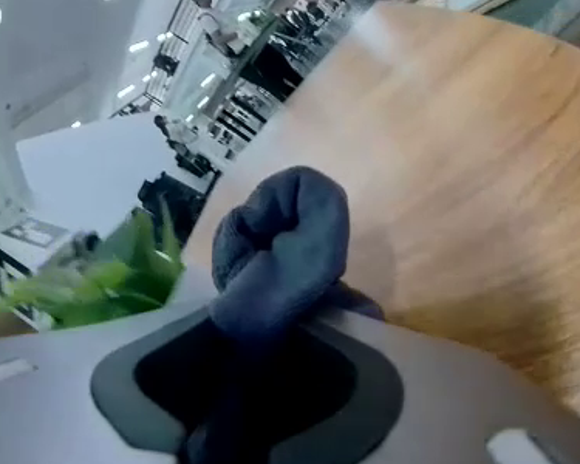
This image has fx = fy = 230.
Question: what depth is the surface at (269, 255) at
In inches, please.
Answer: Approximately 4.0 inches.

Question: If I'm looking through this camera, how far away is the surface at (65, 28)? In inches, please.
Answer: Approximately 107.5 inches.

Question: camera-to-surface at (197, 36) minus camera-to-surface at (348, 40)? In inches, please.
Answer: Approximately 165.9 inches.

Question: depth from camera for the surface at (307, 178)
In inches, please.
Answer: Approximately 3.8 inches.

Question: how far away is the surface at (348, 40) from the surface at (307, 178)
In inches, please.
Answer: Approximately 25.9 inches.

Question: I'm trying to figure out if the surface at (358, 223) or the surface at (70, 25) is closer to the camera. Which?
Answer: The surface at (358, 223).

